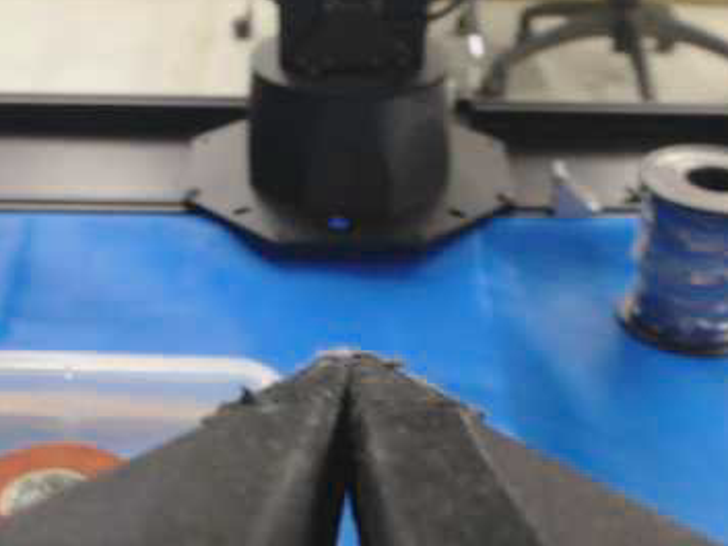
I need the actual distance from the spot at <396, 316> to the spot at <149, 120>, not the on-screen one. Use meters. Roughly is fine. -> They're about 0.29 m apart.
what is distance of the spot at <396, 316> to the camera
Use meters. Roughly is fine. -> Close to 0.72 m.
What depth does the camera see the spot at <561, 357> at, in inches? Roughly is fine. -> The camera is 27 in from the spot at <561, 357>.
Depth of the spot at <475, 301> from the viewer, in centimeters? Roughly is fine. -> 73 cm or so.
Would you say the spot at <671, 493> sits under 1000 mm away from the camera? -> yep
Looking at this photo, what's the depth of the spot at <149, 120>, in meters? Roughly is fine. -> The camera is 0.92 m from the spot at <149, 120>.
